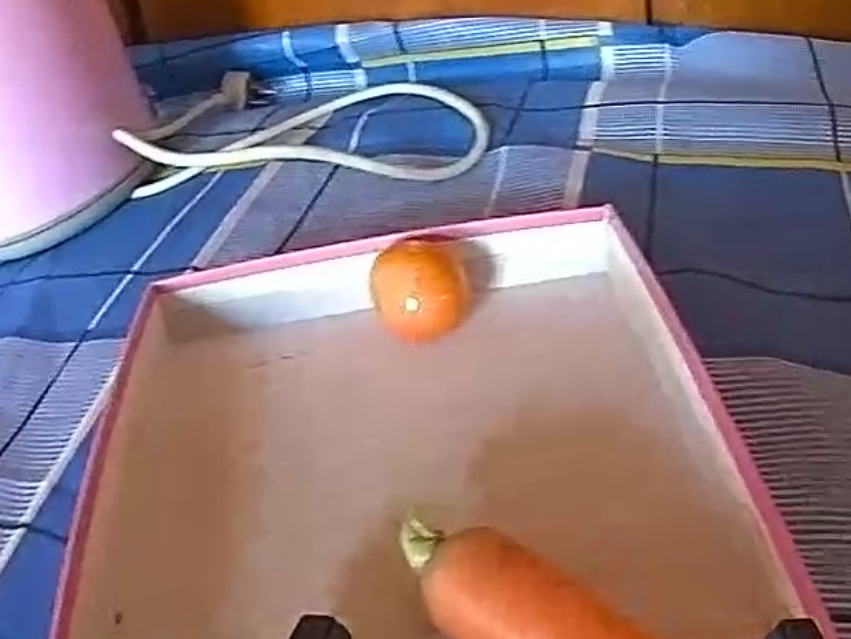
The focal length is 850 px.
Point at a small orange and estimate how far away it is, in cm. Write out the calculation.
Position in the image: (419, 289)
Edges: (407, 239), (432, 338)
Apparent size = √((432 - 407)² + (338 - 239)²) = 102 px
Real size ≈ 3.8 cm
Depth = focal length × real size / apparent size = 850 × 3.8 / 102 = 31.7 cm
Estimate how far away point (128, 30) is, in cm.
54.2
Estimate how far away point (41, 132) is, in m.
0.39
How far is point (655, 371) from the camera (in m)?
0.29
